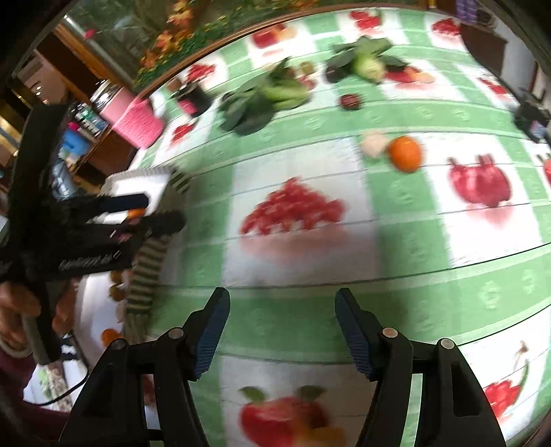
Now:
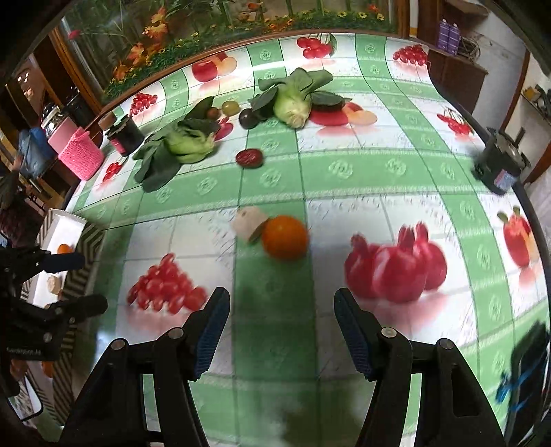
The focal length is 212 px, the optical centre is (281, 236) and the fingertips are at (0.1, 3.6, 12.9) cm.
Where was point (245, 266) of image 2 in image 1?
[376, 179]
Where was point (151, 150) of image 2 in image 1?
[239, 101]
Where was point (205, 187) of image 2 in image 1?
[313, 124]
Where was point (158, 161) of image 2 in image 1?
[253, 108]
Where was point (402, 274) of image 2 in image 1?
[486, 186]
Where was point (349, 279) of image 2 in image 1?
[452, 188]
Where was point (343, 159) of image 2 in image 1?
[423, 106]
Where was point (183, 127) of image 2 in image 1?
[272, 79]
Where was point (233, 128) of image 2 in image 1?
[318, 82]
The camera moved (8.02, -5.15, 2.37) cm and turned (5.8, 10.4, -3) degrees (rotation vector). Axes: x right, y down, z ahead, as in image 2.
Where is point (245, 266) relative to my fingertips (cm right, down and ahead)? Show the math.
Match in image 1: (376, 179)
Lens distortion: too large to triangulate
Estimated depth ≈ 16.0 cm
Right of the camera = (x - centre x) × depth / focal length = (245 - 281) × 16.0 / 212 = -2.7 cm
Down from the camera = (y - centre y) × depth / focal length = (266 - 236) × 16.0 / 212 = 2.3 cm
Offset = (right, down, depth) - fingertips = (-2.7, 2.3, 16.0) - (0.1, 3.6, 12.9) = (-2.8, -1.3, 3.1) cm
Is that point where the fingertips would close? no
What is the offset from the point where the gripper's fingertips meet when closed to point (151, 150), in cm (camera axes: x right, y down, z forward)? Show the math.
Match in image 1: (239, 101)
Lens distortion: too large to triangulate
Estimated depth ≈ 23.0 cm
Right of the camera ≈ -17.5 cm
Down from the camera ≈ -11.7 cm
Offset = (right, down, depth) - fingertips = (-17.5, -11.7, 23.0) - (0.1, 3.6, 12.9) = (-17.6, -15.3, 10.1) cm
Is that point where the fingertips would close? no
